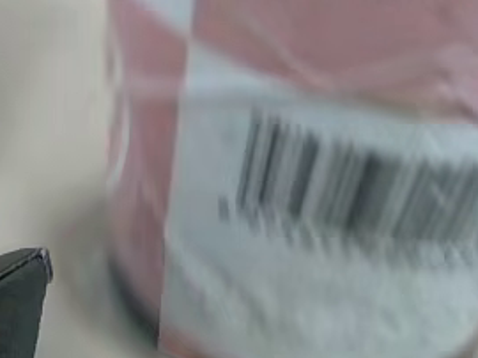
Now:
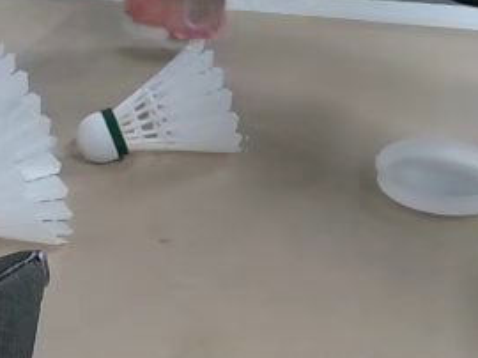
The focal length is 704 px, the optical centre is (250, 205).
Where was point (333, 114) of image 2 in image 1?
out of view
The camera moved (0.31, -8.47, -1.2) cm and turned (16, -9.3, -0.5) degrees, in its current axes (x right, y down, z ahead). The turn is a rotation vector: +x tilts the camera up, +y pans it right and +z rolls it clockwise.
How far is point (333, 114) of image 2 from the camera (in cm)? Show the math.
In image 1: out of view, so can't triangulate
Depth by eye ≈ 42.9 cm
